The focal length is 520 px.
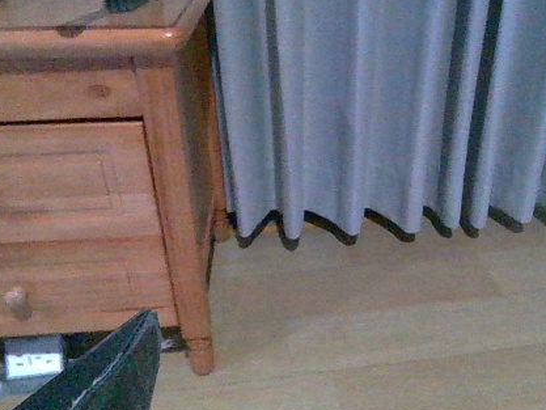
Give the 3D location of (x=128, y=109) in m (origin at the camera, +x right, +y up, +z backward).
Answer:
(-0.154, 0.103, -0.581)

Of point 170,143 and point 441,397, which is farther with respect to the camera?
point 441,397

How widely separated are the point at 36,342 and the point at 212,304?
11.40 inches

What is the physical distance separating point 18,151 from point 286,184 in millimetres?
446

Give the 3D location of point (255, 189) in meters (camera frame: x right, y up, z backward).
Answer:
(-0.029, 0.028, -0.956)

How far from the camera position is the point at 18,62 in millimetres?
557

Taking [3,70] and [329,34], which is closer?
[3,70]

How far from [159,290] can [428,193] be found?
0.552m

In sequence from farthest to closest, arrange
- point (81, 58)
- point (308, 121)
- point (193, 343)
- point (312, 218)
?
point (312, 218) > point (308, 121) > point (193, 343) > point (81, 58)

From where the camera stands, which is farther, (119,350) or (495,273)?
(495,273)

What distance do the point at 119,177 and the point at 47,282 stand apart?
180 mm

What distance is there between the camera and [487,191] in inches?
37.34

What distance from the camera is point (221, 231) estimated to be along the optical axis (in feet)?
3.664

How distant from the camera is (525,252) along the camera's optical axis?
103.0cm

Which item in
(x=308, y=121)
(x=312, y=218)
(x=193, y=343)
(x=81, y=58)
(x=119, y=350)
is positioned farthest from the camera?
(x=312, y=218)

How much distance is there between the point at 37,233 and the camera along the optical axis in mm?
645

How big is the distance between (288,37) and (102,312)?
1.606 feet

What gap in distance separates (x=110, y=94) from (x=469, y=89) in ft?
1.908

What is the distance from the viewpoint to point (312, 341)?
88.3cm

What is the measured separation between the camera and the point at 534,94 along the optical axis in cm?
87.0

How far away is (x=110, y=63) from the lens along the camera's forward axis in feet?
1.827

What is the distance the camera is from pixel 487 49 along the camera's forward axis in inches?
33.57

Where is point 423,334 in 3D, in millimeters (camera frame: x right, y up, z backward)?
(260, -224, -875)
